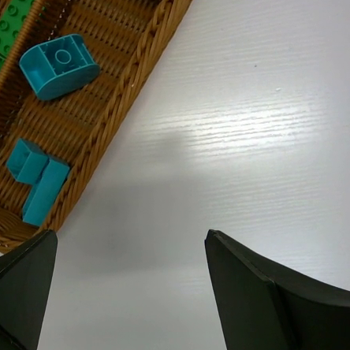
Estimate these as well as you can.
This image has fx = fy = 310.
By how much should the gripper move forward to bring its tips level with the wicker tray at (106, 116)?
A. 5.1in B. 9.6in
A
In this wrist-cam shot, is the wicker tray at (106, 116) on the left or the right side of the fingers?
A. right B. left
B
